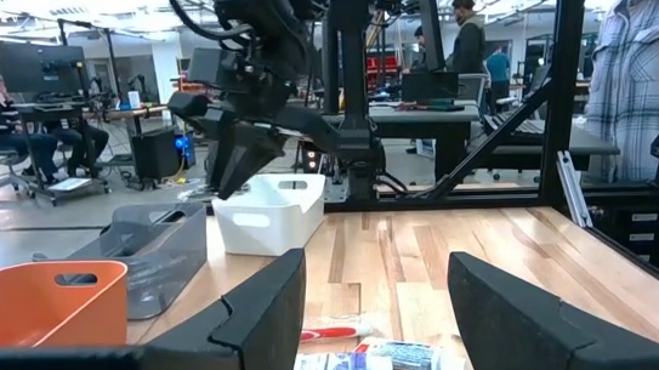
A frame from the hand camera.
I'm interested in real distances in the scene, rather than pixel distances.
Prompt: Next, the distance between the spot at x=513, y=362 and the spot at x=618, y=211. Round it.
Response: 73 centimeters

Prompt: From the camera's viewpoint, is the spot at x=552, y=94 closer in than the spot at x=530, y=341? Return a boolean.
Response: False

Prompt: Distance between the spot at x=617, y=352 and the spot at x=100, y=212 please
Round it.
Response: 322 centimeters

Prompt: Where along the depth axis is the spot at x=618, y=211, counting from the camera? Round it.
Response: 65 centimeters

Prompt: Checking: how far is the spot at x=513, y=362 from my camera right now? Round it.
Response: 7 centimeters

